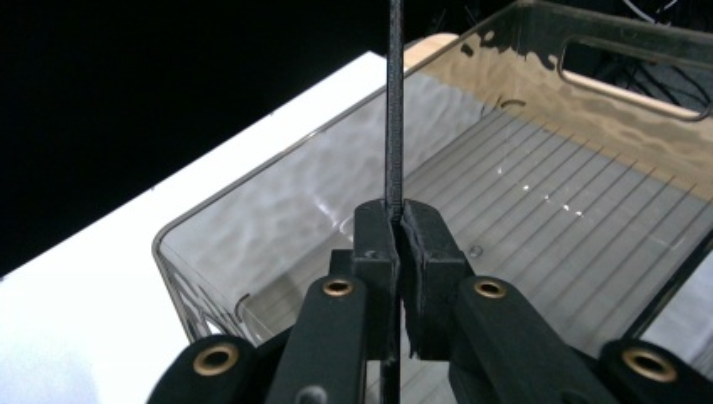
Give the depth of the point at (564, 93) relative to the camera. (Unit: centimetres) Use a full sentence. From the lens, the point at (564, 93) is about 24.7 cm away.
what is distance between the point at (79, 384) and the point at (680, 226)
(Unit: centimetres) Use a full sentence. The Euclidean distance from the point at (79, 384) to the point at (680, 226) measures 34.6 cm.
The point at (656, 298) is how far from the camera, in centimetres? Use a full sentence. The range from the camera to the point at (656, 298) is 17.1 cm.
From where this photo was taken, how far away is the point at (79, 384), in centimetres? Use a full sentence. The point at (79, 384) has a depth from the camera of 21.5 cm.
